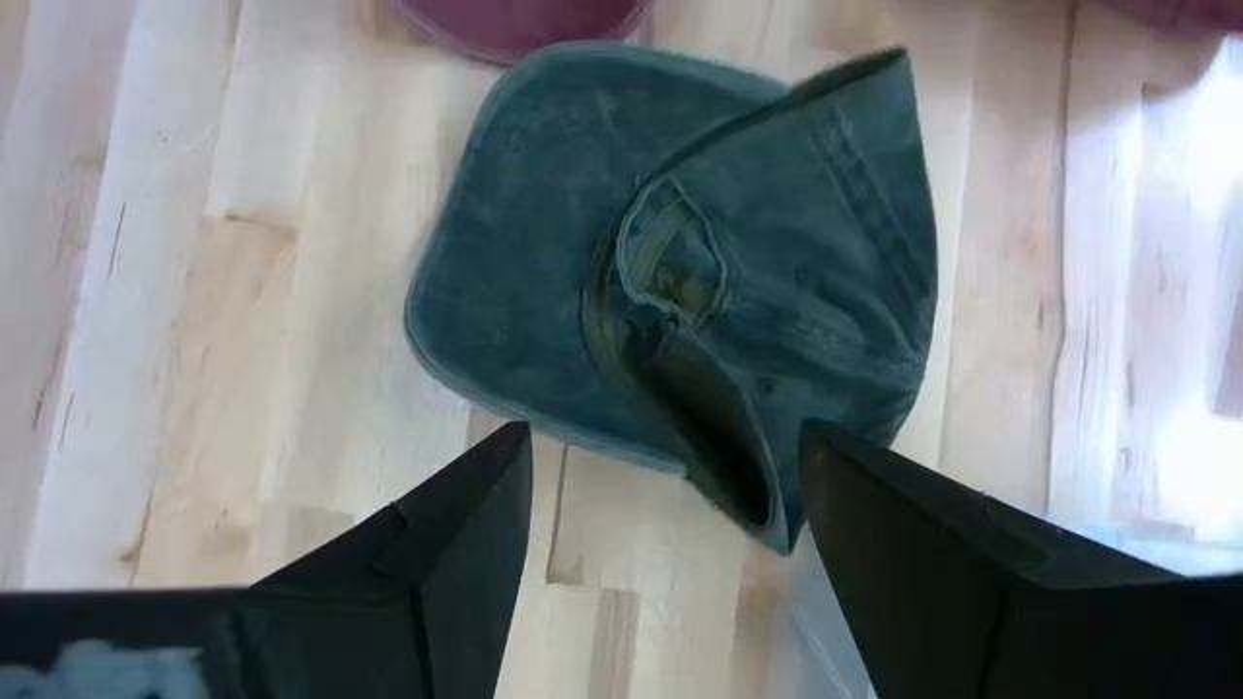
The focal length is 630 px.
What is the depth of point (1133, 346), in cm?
30.9
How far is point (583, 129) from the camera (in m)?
0.277
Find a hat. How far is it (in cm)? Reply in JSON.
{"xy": [671, 301], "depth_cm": 28.7}
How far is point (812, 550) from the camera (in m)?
0.292
